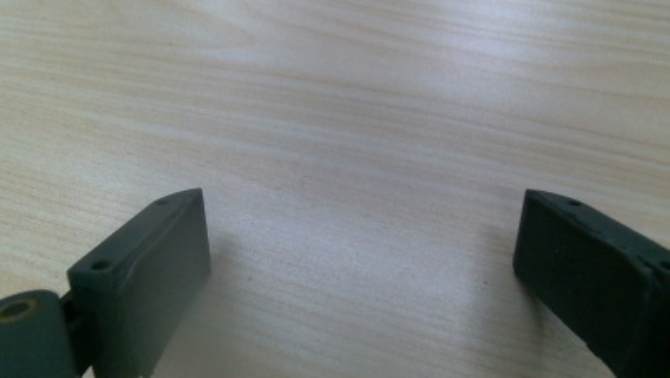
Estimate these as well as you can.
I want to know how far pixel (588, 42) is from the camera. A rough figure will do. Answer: 15 centimetres.
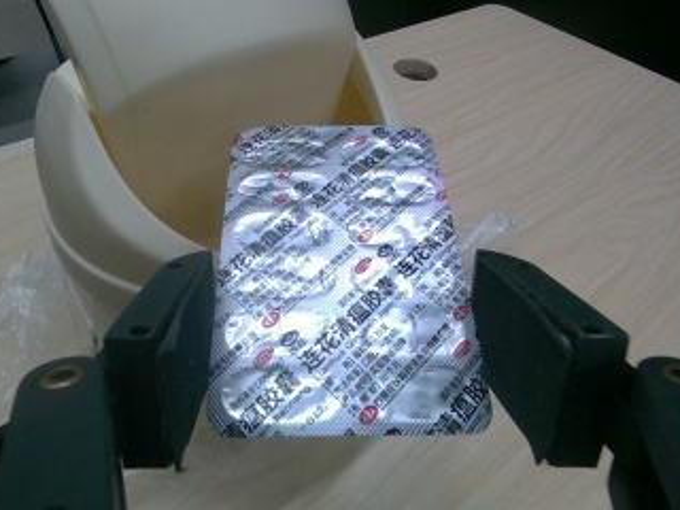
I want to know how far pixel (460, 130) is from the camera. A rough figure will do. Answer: 45 centimetres.
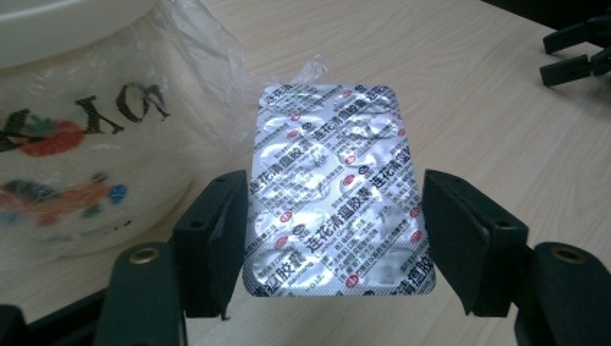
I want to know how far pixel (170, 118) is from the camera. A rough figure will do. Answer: 16 centimetres.
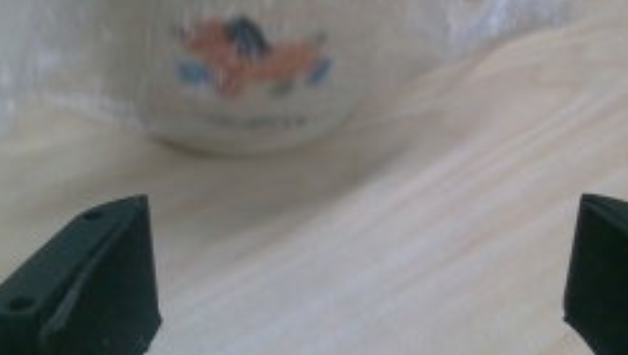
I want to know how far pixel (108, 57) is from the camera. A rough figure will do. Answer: 18 centimetres.
